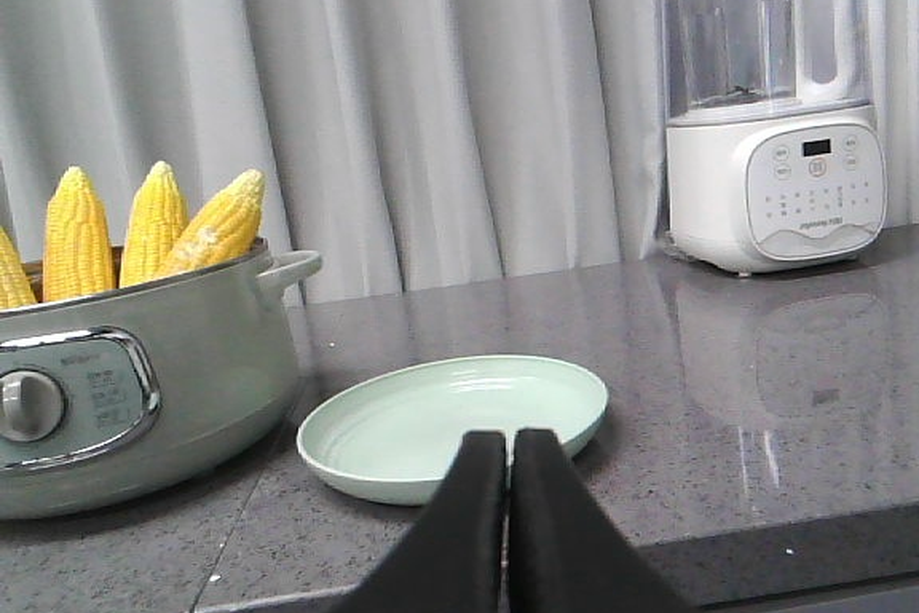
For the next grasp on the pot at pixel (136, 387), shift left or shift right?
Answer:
Left
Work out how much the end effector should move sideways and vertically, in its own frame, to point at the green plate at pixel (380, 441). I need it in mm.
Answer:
76 millimeters to the left, 202 millimeters down
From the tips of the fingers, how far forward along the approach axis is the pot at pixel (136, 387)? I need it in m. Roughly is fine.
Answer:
About 0.30 meters
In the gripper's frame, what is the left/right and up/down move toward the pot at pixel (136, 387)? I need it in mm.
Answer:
204 millimeters to the left, 139 millimeters down
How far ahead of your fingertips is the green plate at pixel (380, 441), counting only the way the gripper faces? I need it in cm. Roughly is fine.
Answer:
About 35 centimeters
